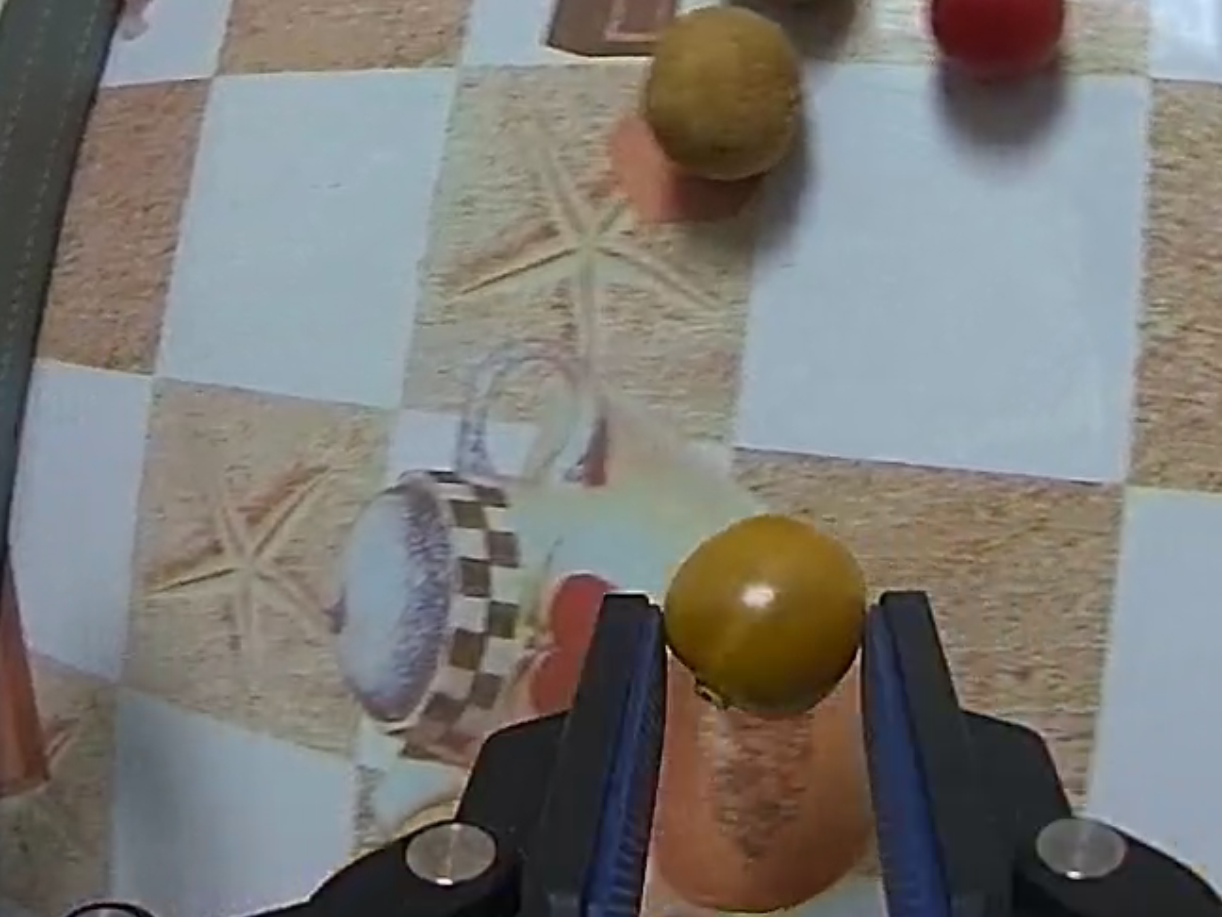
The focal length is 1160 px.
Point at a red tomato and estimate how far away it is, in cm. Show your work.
Pixel: (998, 6)
Endpoints: (926, 12), (1066, 12)
Size in the image = 1066 - 926 = 140 px
True size: about 2.2 cm
Depth = focal length * true size / size in the image = 1160 * 2.2 / 140 = 18.2 cm
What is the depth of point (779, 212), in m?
0.191
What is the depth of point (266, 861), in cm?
19.4
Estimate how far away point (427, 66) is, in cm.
21.3
